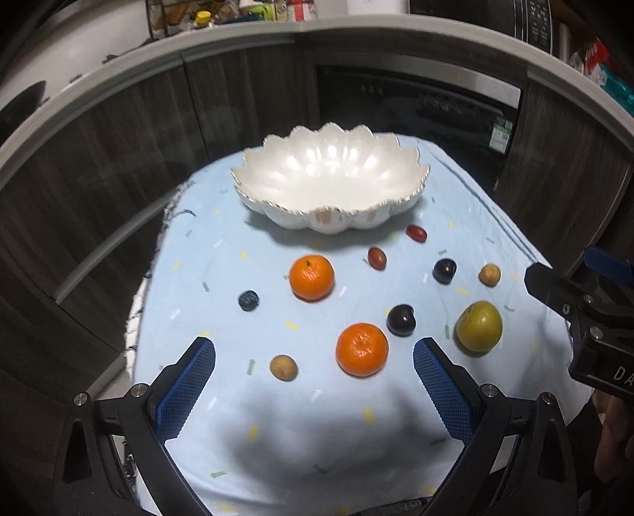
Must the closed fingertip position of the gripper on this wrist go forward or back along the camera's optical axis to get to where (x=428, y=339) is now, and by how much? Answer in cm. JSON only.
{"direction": "back", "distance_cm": 3.1}

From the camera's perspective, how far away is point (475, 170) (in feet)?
1.572

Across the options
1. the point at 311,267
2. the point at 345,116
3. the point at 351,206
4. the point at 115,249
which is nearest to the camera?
the point at 311,267

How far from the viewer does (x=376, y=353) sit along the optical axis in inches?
7.11

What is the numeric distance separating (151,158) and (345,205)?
0.477 m

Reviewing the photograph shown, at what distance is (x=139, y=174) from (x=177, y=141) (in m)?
0.124

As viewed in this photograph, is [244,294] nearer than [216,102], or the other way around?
[244,294]

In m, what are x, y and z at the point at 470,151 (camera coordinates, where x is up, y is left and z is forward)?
(0.295, -0.392, 0.457)

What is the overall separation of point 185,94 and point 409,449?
2.396 feet

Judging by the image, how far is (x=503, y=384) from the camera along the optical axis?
0.530 ft

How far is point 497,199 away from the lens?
1.562 ft

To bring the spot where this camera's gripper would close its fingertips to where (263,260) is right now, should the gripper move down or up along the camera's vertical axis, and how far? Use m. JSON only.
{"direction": "up", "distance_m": 0.046}

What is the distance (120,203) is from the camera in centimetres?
43.2

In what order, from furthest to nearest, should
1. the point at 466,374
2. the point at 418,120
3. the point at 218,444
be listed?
the point at 418,120 > the point at 218,444 > the point at 466,374

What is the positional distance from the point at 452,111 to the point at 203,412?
71.3 cm

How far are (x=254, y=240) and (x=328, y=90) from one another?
0.617 m

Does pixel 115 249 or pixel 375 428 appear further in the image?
pixel 115 249

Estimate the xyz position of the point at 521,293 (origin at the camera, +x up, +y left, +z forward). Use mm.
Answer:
(-29, -261, 220)

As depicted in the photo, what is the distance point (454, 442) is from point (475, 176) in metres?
0.602

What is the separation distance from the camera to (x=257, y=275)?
0.279 meters

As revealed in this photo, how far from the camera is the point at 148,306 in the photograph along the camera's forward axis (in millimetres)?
253

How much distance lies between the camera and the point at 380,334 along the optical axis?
0.625 feet

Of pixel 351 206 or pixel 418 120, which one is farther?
pixel 418 120

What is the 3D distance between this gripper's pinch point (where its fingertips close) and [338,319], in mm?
109

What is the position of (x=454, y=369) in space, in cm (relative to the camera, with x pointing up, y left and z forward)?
(-3.8, -5.4, 7.6)

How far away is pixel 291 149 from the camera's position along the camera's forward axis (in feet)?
1.334

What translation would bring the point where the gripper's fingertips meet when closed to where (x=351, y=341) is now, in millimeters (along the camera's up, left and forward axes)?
(-22, -31, 56)
